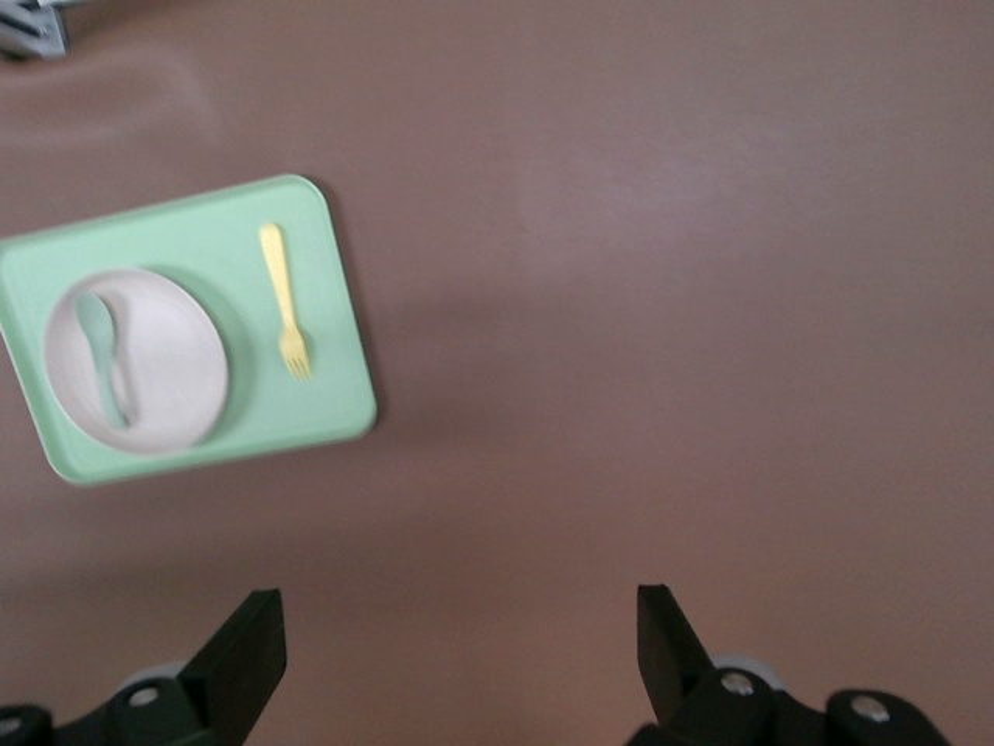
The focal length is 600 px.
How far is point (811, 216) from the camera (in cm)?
55.0
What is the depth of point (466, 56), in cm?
54.5
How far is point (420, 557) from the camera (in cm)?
66.0
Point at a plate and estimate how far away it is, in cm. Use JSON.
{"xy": [163, 366], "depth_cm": 63.2}
